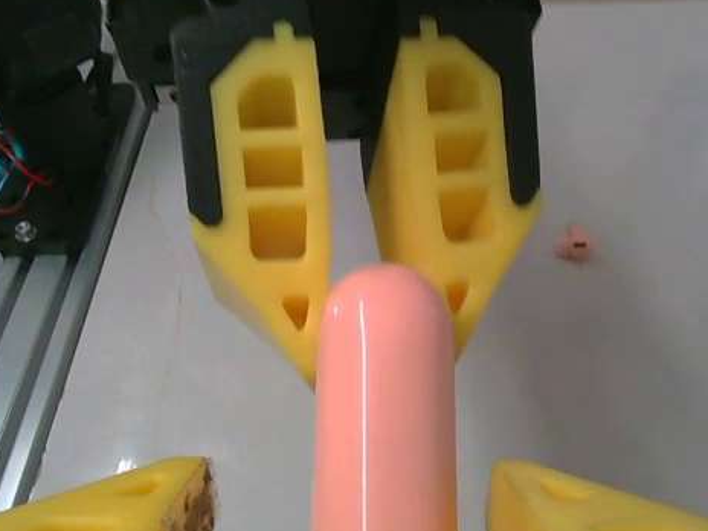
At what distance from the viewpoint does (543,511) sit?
0.239 feet

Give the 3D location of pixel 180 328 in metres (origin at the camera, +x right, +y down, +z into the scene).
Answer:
(-0.100, 0.037, 0.344)

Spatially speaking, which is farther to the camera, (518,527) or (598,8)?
(598,8)

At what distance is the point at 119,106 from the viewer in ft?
1.615

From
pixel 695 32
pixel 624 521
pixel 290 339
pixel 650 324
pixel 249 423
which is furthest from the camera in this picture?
pixel 695 32

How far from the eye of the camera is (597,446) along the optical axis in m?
0.292

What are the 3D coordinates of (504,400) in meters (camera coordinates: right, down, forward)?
(0.077, 0.070, 0.309)

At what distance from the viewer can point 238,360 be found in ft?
1.076

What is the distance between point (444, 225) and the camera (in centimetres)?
11.8

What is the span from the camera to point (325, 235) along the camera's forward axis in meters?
0.108

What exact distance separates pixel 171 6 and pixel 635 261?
1.095ft

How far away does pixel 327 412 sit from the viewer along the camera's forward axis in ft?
0.275

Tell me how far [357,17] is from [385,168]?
37 mm

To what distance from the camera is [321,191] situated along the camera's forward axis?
4.30 inches

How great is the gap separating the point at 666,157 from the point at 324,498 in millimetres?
451

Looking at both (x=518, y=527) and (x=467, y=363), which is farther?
(x=467, y=363)

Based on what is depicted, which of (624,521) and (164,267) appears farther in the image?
(164,267)

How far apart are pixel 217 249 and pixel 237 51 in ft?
0.123

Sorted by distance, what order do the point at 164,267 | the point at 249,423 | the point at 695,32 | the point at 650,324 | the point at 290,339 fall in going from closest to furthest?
1. the point at 290,339
2. the point at 249,423
3. the point at 650,324
4. the point at 164,267
5. the point at 695,32

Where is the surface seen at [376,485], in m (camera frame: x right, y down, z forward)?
(0.003, 0.029, 0.077)

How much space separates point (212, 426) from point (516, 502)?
245mm

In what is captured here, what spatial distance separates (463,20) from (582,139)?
383mm

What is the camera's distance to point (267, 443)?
29.4cm
